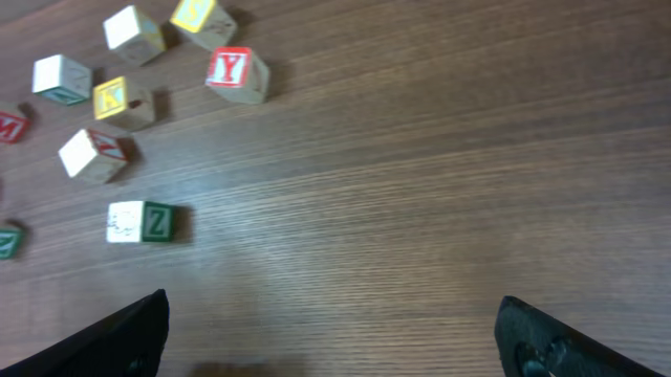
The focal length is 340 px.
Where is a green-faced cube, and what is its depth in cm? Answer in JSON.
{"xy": [141, 220], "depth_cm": 23.8}
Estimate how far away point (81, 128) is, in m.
0.311
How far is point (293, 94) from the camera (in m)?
0.256
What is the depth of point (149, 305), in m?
0.086
